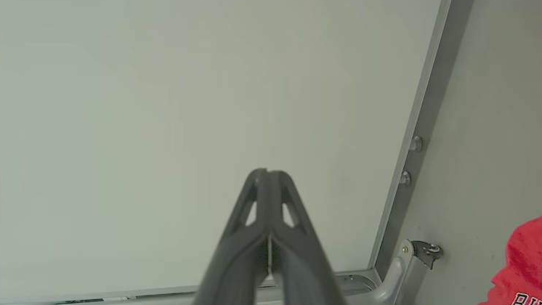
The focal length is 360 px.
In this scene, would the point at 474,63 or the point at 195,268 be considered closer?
the point at 474,63

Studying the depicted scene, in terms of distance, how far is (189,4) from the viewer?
58.0 cm

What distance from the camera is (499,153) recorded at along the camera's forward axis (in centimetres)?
60.7

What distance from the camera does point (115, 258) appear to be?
2.781 feet

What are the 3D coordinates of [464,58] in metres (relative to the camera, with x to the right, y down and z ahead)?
(0.374, -0.182, 0.693)

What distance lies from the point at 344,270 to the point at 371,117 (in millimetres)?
461

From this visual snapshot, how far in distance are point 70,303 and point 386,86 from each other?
88.4cm

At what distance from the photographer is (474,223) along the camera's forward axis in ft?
2.205

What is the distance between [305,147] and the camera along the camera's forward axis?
2.472 feet

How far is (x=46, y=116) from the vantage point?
25.07 inches

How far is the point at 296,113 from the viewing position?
71.0 centimetres

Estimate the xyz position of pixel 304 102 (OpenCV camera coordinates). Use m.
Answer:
(0.066, -0.097, 0.697)

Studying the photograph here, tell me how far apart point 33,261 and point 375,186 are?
83.7 centimetres

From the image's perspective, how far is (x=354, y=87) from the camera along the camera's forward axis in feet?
2.265

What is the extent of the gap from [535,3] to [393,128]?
0.311 m

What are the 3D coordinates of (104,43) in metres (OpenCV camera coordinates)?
(-0.283, -0.186, 0.592)

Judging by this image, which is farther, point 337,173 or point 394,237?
point 394,237

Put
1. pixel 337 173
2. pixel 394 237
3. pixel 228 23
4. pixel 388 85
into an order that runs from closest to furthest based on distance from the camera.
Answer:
pixel 228 23 → pixel 388 85 → pixel 337 173 → pixel 394 237

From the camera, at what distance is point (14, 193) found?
0.712 meters

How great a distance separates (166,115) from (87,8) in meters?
0.223

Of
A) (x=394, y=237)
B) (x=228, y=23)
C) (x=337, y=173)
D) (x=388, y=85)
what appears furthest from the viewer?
(x=394, y=237)

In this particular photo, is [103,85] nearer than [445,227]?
Yes

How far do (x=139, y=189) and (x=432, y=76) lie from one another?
64.1 centimetres
